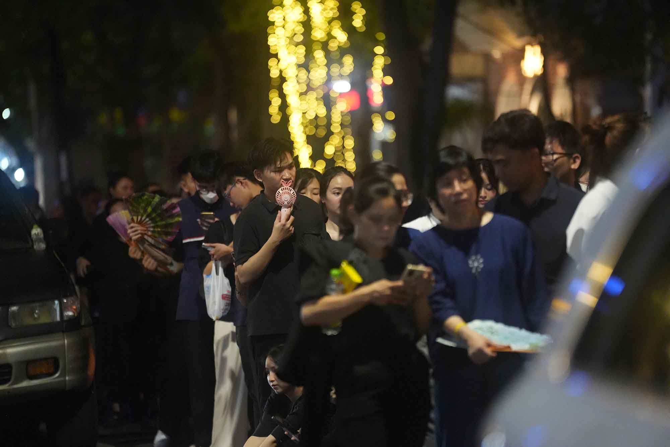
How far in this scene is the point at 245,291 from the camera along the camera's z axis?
14.3 meters

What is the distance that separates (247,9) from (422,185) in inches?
729

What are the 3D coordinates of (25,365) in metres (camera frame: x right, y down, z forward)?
(-2.12, 0.97, 15.92)

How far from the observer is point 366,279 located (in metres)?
10.0

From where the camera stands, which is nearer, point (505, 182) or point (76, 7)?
point (505, 182)

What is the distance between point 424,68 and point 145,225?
2552 centimetres

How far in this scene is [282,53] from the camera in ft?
175

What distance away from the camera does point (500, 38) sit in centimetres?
6575

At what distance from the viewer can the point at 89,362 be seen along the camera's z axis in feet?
55.0

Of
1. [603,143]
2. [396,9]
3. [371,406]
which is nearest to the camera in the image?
[371,406]

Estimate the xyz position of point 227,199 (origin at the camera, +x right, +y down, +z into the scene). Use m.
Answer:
(-0.80, -0.18, 17.23)

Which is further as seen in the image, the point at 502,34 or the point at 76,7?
the point at 502,34

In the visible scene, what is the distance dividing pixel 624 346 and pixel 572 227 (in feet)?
16.3

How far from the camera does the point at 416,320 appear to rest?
10.1 metres

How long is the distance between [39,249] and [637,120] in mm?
5848

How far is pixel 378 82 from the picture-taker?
60062mm

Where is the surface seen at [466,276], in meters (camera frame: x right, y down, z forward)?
(0.58, 0.23, 10.28)

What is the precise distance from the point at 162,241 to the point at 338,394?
8115 mm

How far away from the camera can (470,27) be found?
6700 cm

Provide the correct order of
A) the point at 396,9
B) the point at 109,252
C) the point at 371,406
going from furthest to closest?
the point at 396,9
the point at 109,252
the point at 371,406

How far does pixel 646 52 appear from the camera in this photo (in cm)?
4428

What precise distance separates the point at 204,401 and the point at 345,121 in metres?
46.2

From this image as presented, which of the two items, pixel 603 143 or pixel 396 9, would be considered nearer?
pixel 603 143
